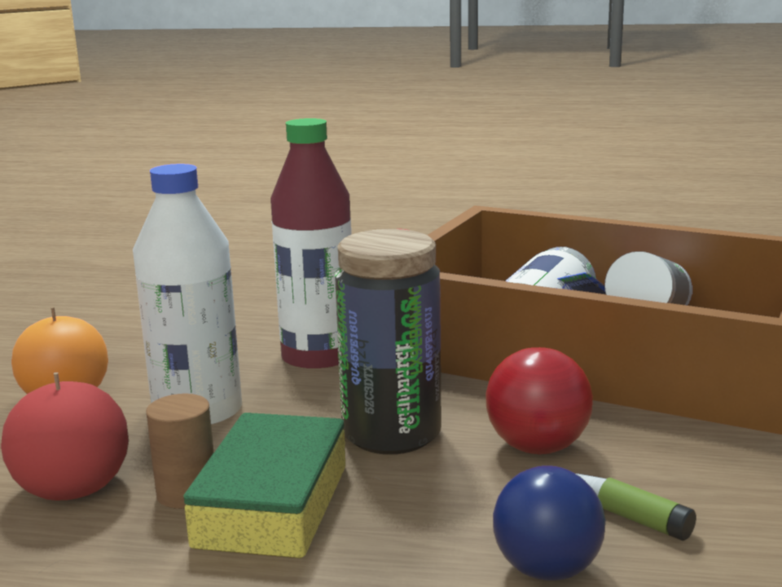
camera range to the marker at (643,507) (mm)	547
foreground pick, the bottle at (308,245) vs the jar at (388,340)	jar
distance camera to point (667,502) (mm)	543
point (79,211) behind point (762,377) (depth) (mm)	589
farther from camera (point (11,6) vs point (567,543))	point (11,6)
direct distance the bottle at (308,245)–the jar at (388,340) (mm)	156
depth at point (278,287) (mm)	762
